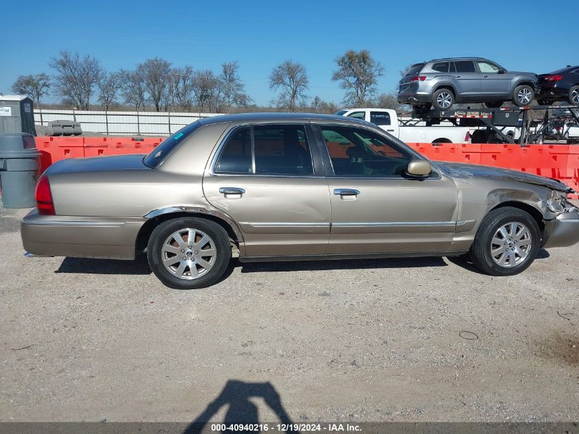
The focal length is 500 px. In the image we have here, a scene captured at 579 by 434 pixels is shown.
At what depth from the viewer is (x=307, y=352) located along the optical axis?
3.56m

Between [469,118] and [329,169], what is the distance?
12.2m

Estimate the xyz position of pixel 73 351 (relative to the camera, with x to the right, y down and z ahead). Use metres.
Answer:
(-1.54, 0.96, 3.54)

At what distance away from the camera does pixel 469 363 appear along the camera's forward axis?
3.46 m

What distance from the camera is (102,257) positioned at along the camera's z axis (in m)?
4.54

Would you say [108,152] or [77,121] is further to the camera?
[77,121]

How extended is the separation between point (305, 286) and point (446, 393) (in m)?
1.96

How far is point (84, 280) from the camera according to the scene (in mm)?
4887

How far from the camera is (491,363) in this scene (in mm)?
3455

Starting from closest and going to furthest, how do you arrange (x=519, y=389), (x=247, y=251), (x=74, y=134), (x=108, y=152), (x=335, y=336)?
(x=519, y=389) < (x=335, y=336) < (x=247, y=251) < (x=108, y=152) < (x=74, y=134)

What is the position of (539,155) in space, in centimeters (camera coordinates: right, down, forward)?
(499, -122, 991)

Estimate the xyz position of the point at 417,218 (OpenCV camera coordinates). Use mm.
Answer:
(1247, 13, 4836)

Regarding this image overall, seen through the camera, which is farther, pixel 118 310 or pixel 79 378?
pixel 118 310

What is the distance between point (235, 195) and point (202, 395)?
196 centimetres

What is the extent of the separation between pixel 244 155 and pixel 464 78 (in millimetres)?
12312

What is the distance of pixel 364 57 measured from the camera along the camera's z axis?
50.1 metres

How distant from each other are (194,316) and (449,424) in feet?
7.16

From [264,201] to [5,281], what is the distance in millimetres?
2686

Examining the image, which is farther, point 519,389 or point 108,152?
point 108,152

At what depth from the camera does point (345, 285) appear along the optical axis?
4.84 meters

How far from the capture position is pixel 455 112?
15.0 meters

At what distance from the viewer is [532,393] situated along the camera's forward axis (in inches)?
123

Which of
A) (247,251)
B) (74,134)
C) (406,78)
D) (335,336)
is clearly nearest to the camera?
(335,336)
